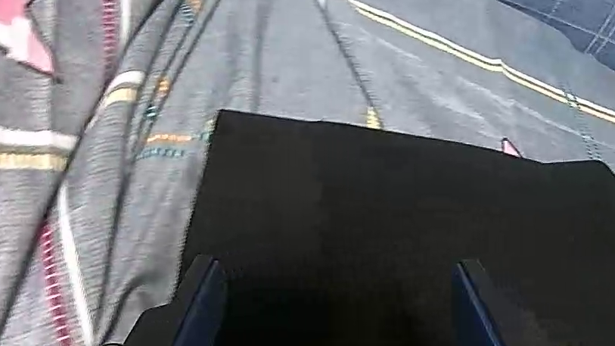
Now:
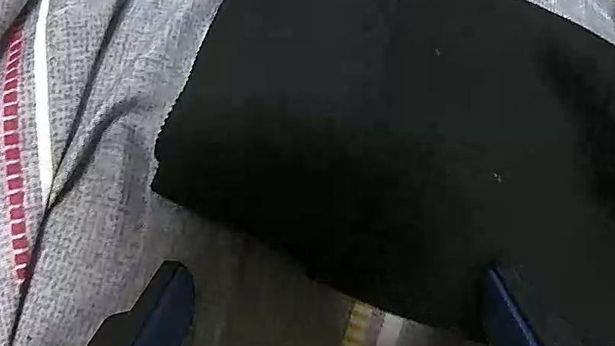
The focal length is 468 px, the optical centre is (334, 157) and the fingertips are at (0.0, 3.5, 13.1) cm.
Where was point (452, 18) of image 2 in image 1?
[385, 164]
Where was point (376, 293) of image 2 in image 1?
out of view
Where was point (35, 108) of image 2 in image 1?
[72, 287]
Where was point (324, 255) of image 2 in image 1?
out of view
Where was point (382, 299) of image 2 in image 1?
out of view
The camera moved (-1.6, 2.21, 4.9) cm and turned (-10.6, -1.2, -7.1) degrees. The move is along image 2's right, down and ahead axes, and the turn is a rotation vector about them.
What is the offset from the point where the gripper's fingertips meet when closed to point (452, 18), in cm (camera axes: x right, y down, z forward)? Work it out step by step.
Same point in image 1: (385, 164)
Lens distortion: too large to triangulate
Depth: about 15.7 cm
Right of the camera: about 4.2 cm
Down from the camera: about -4.9 cm
Offset = (right, down, depth) - fingertips = (4.2, -4.9, 15.7) - (0.0, 3.5, 13.1) = (4.2, -8.4, 2.6) cm
Would the fingertips close on that exact spot? no
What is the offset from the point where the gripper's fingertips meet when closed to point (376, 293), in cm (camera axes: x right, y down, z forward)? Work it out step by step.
Same point in image 1: out of view, so can't triangulate
Depth: about 12.2 cm
Right of the camera: about 1.1 cm
Down from the camera: about 3.7 cm
Offset = (right, down, depth) - fingertips = (1.1, 3.7, 12.2) - (0.0, 3.5, 13.1) = (1.1, 0.2, -0.9) cm
Would the fingertips close on that exact spot? yes
